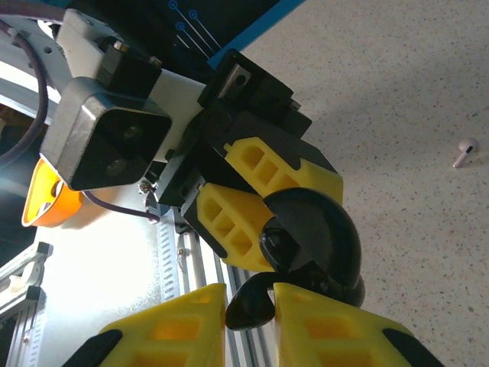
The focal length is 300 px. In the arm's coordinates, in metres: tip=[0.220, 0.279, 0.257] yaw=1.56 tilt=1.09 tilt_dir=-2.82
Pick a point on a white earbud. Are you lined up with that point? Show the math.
White earbud: pixel (463, 150)
Spot straight below the gripper: (250, 297)
Gap right in the picture ≈ 0.108 m
Gap up in the picture ≈ 0.165 m
Picture right, in the arm's axes = (cos(yaw), sin(yaw)) = (cos(1.56), sin(1.56)) = (0.011, 1.000)
Picture up, in the arm's axes = (-sin(yaw), cos(yaw)) = (-1.000, 0.011)
Move = gap right × picture right + gap up × picture up = 0.108 × (0.011, 1.000) + 0.165 × (-1.000, 0.011) = (-0.164, 0.110) m
Target = tip + move = (0.220, 0.279) + (-0.164, 0.110) = (0.056, 0.389) m
Distance to move = √((-0.164)² + 0.110²) = 0.197 m
Lined up (within 0.02 m)? 0.197 ≥ 0.02, so no
